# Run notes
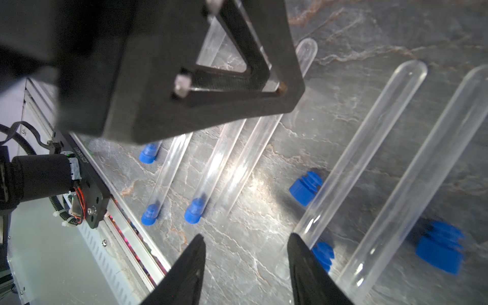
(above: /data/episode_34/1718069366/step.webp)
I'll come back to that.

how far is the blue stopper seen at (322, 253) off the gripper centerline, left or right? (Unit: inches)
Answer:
right by 2.1
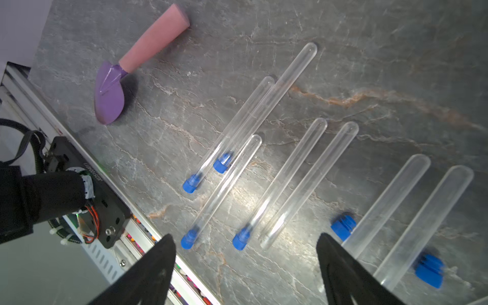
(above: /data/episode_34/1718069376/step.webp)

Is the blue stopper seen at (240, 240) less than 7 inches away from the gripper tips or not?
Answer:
Yes
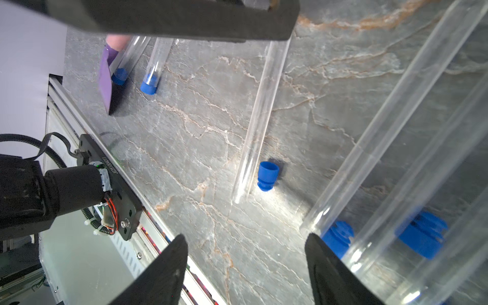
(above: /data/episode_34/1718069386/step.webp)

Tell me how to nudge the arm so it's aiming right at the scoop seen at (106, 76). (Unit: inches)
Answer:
left by 7.0, then up by 2.6
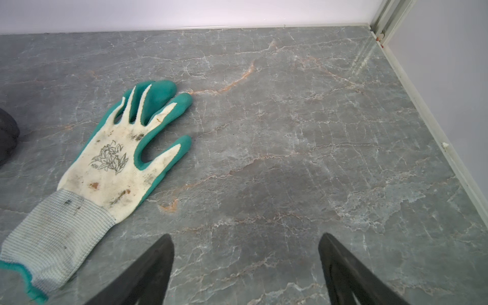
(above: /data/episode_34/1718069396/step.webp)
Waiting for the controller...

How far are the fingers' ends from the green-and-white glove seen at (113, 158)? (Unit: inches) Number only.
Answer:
6.7
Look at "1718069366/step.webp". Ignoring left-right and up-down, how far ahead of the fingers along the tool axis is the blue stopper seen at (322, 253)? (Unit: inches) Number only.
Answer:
0.5
